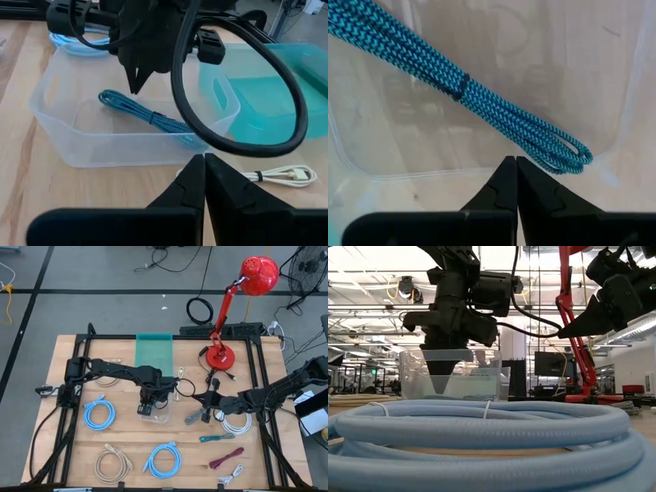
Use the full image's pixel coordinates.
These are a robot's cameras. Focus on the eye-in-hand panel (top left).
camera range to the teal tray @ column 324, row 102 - 383 millimetres
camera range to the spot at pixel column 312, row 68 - 418 millimetres
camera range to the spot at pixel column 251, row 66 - 410 millimetres
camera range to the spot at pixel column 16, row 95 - 323 millimetres
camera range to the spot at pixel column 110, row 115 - 313 millimetres
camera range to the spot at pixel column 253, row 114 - 247 millimetres
